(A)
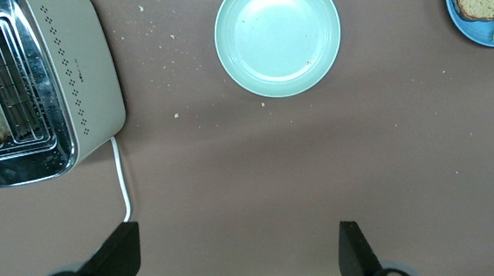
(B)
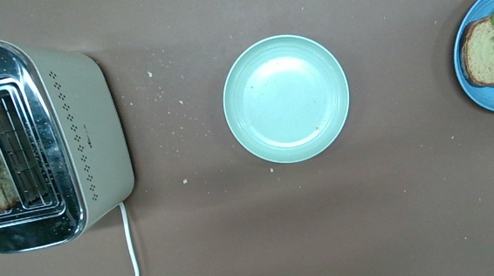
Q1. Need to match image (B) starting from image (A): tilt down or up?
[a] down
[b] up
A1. b

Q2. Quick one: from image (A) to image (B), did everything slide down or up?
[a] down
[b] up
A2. a

